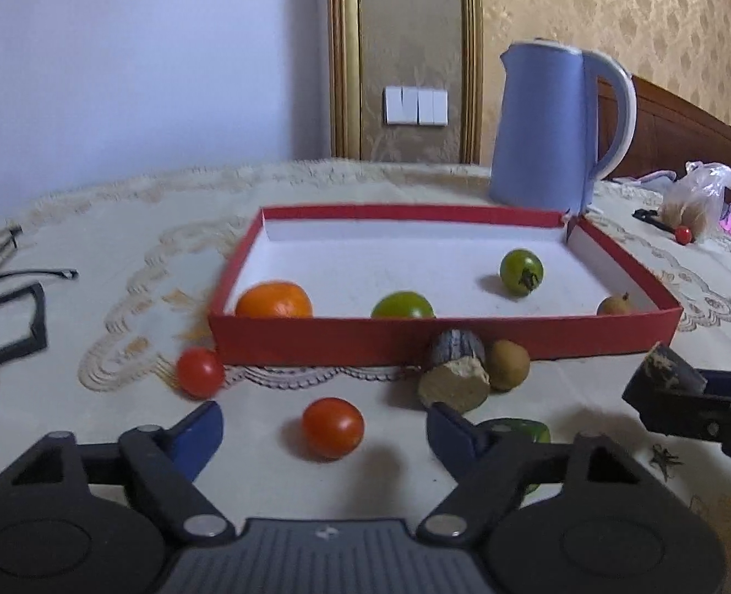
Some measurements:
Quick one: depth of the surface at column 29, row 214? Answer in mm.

507 millimetres

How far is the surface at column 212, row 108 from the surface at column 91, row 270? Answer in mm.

714 millimetres

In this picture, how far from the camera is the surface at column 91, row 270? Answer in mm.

330 millimetres

